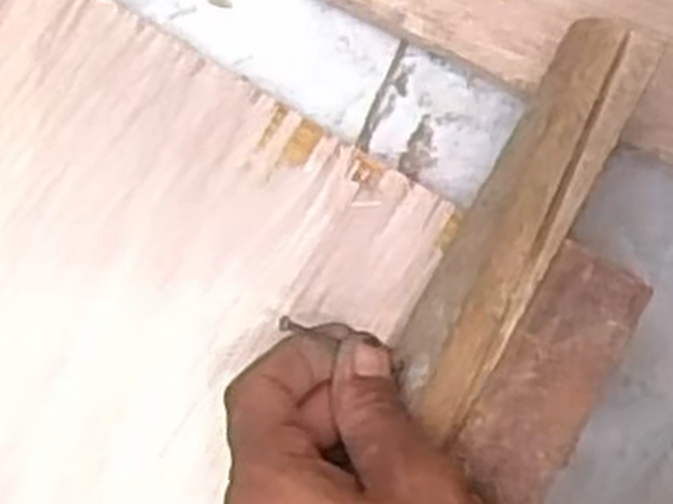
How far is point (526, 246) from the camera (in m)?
0.387
